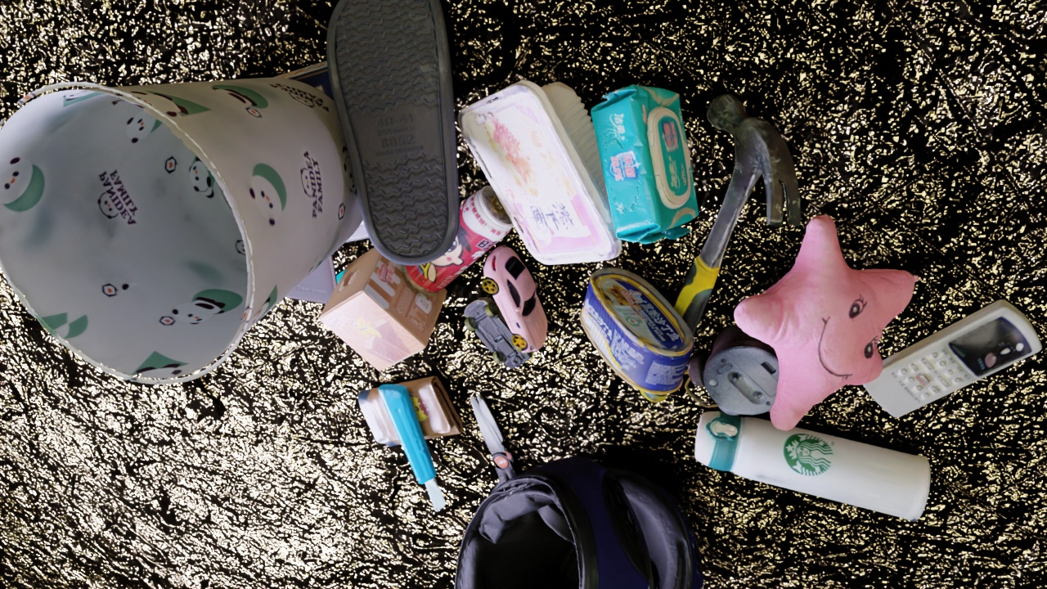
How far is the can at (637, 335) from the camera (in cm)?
72.9
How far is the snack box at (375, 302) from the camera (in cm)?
82.5
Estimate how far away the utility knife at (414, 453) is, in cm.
94.4
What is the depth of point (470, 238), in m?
0.761
